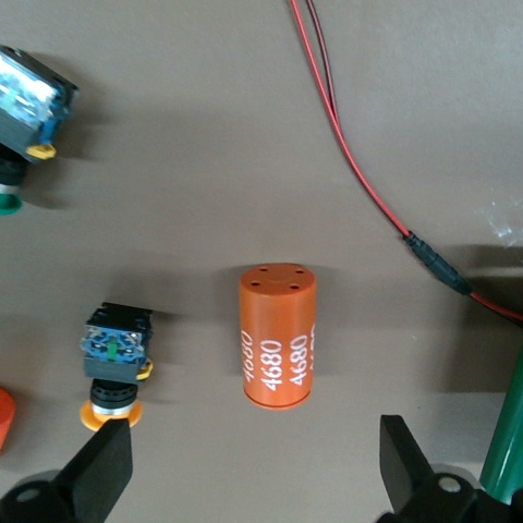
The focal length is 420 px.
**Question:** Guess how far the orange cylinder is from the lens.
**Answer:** 23.8 cm

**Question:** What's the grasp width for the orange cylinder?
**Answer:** 4.3 cm

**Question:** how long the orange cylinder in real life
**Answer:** 8.8 cm

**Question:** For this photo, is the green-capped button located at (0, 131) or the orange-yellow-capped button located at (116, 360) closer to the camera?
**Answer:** the green-capped button

